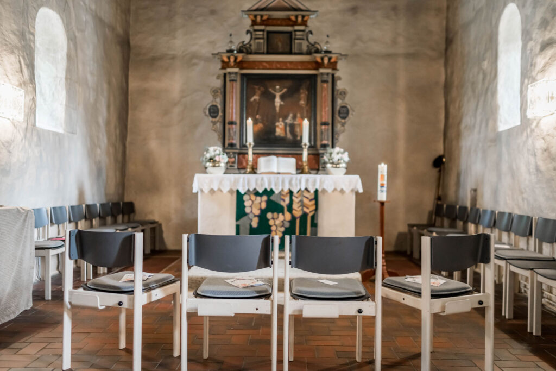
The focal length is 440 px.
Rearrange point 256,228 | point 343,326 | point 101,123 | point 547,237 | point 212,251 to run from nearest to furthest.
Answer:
point 212,251, point 343,326, point 547,237, point 256,228, point 101,123

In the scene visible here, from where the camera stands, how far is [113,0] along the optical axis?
7.17m

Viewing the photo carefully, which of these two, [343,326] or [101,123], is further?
[101,123]

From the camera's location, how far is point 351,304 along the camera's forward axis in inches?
97.7

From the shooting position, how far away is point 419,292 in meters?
2.55

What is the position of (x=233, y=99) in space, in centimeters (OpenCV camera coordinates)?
(-74, -145, 734)

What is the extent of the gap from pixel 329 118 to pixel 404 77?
1.68 m

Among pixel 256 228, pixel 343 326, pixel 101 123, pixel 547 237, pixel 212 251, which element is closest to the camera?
pixel 212 251

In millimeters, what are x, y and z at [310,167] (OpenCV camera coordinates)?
(556, -303, 7418)

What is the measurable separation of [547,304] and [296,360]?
116 inches

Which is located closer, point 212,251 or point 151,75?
point 212,251

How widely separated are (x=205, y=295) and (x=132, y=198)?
576 cm

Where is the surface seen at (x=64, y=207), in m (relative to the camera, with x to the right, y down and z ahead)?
(-2.66, 0.27, 5.45)

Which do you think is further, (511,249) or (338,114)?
(338,114)

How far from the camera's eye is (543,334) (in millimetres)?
3424

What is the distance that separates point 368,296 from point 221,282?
3.01 ft

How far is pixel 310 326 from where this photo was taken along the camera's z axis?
3.54 metres

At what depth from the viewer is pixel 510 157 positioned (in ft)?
17.4

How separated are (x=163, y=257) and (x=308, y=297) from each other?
15.7 feet

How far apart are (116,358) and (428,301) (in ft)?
6.50

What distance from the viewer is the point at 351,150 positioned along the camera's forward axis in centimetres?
784

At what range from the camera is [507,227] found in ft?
16.7

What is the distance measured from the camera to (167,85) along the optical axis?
7.89 metres
